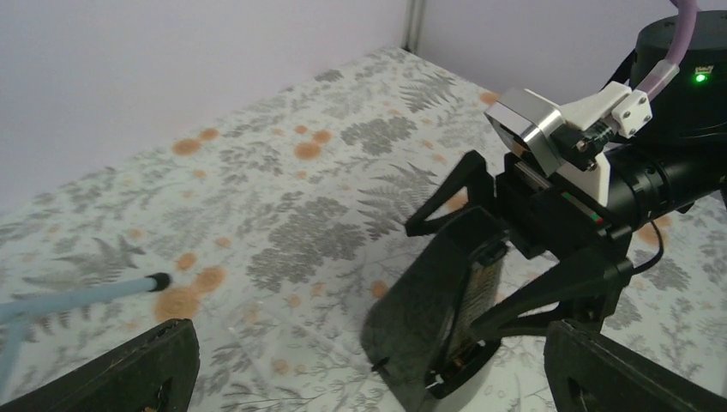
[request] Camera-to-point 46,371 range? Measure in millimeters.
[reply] 335 millimeters.
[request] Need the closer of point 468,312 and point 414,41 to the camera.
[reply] Point 468,312.
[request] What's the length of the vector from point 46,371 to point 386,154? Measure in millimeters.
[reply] 458 millimeters.
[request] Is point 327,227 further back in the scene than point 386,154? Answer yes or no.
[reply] No.
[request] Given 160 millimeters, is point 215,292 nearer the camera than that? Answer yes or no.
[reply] No.
